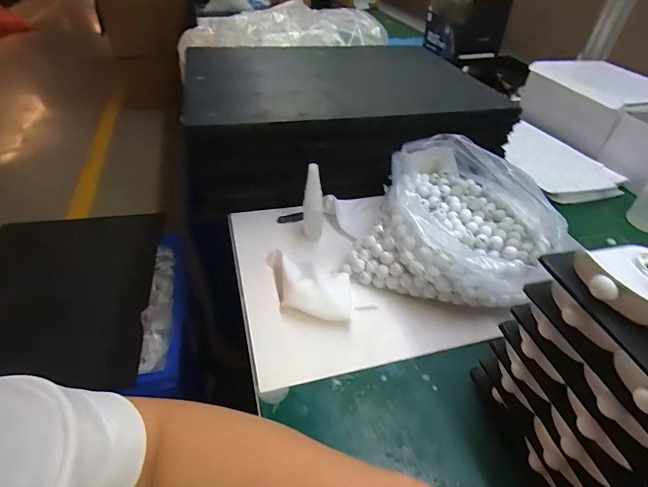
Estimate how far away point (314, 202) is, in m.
0.49
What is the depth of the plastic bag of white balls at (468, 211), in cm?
47.8
